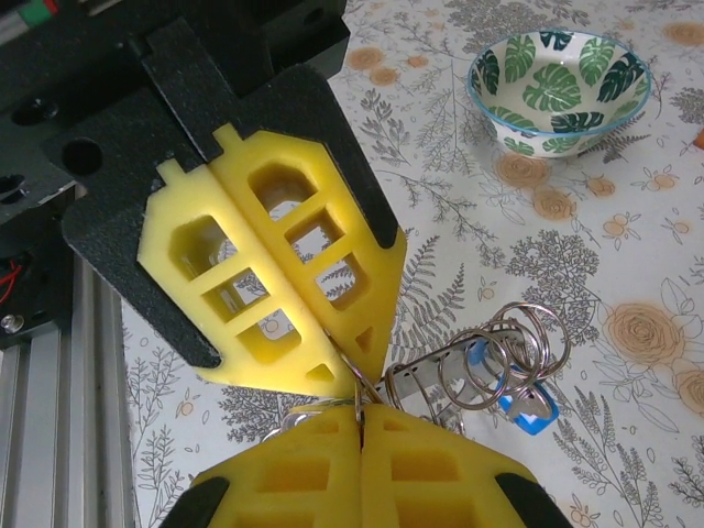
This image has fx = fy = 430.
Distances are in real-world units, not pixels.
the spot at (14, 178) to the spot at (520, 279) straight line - 26.7 cm.
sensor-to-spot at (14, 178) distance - 8.0 cm.
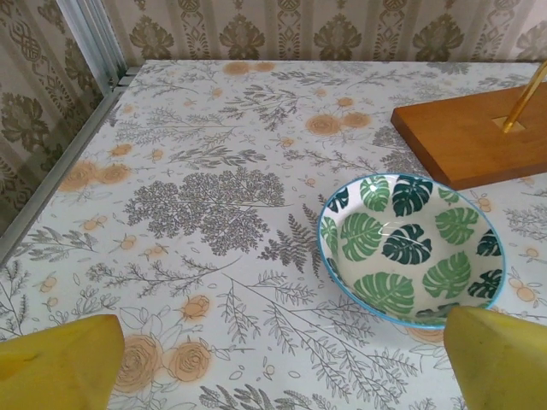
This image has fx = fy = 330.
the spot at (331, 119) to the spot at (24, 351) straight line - 37.6 cm.
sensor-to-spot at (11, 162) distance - 38.3 cm.
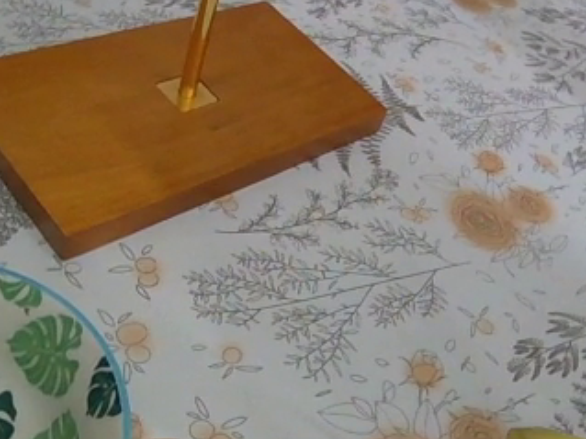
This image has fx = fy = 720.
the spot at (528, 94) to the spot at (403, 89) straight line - 10.8 cm.
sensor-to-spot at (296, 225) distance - 37.2 cm.
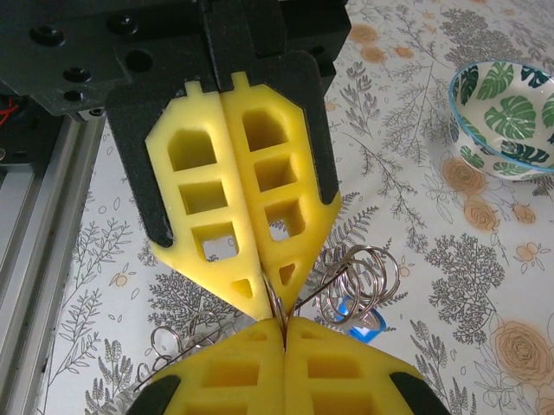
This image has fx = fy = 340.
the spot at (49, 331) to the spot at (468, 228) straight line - 31.5 cm.
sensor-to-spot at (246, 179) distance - 8.4 cm.
